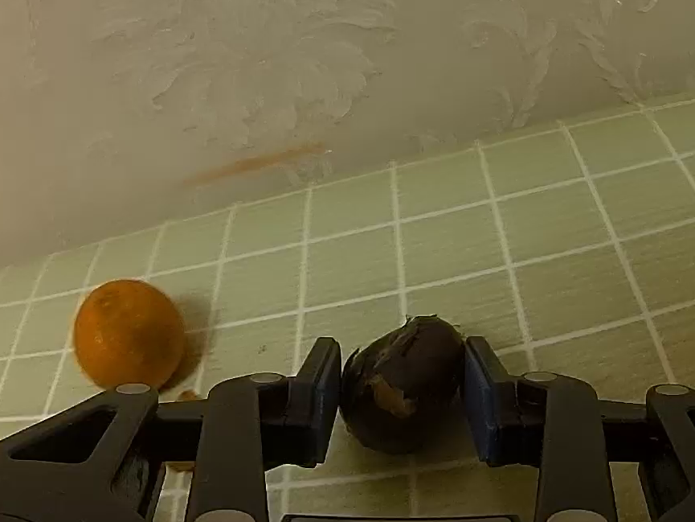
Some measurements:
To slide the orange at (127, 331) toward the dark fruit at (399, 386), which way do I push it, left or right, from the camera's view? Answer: right
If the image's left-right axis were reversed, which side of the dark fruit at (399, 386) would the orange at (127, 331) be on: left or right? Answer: right
